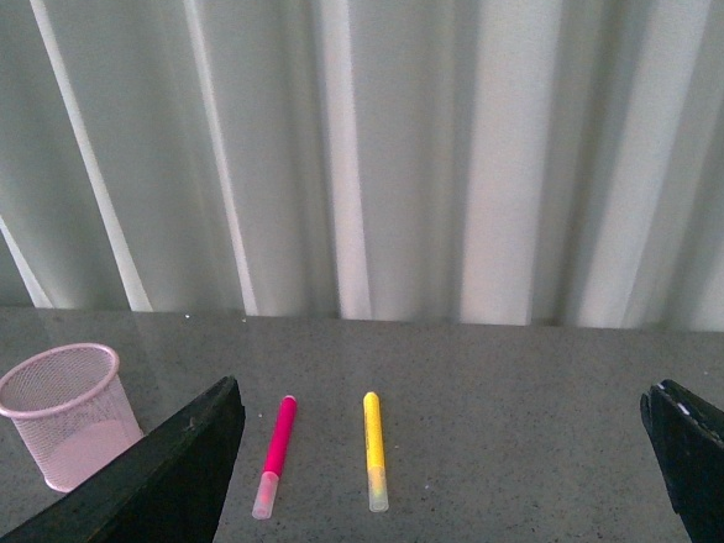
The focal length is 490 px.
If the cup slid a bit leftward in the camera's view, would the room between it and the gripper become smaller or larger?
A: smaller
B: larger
B
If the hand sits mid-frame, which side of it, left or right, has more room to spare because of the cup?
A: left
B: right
B
